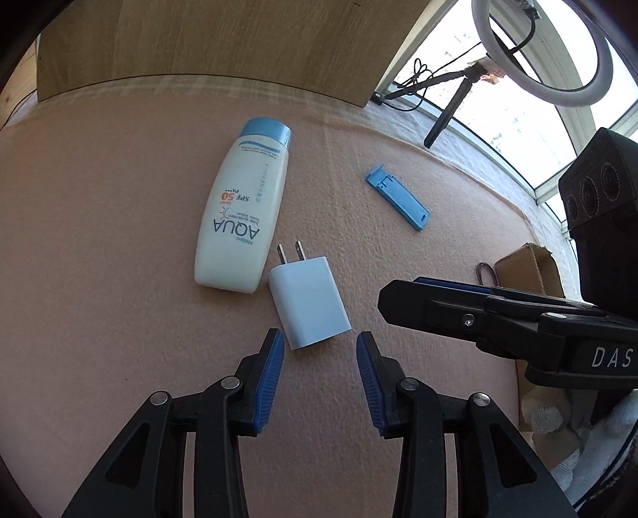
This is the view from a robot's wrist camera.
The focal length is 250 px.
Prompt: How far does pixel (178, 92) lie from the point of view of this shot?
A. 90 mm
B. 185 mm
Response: B

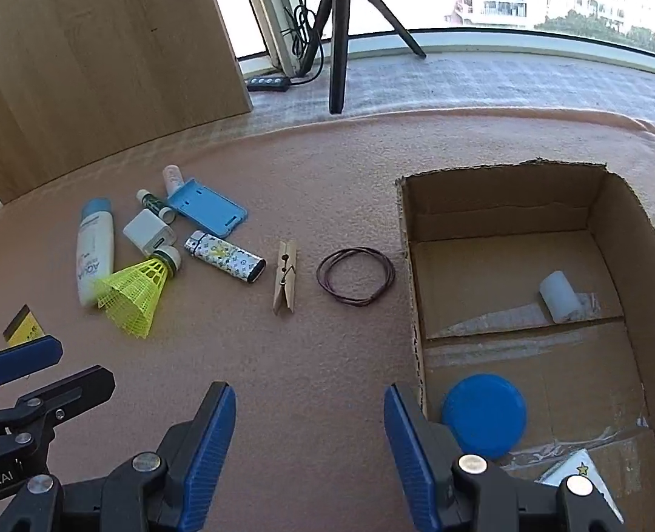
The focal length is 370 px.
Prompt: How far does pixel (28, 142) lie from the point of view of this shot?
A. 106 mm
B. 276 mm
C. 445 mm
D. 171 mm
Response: C

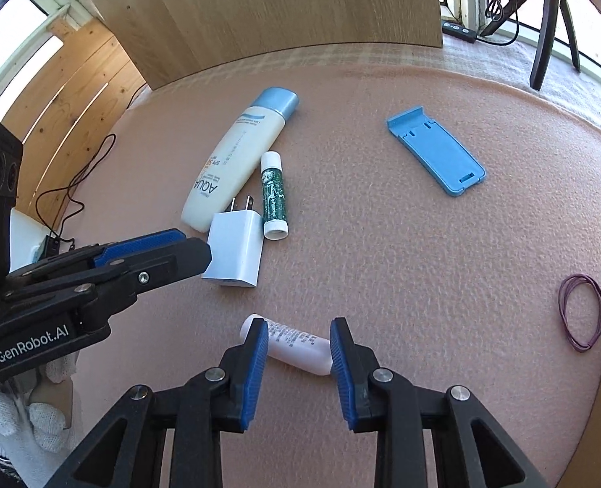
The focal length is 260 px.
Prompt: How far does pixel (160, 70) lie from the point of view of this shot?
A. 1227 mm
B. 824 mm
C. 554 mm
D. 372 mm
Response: D

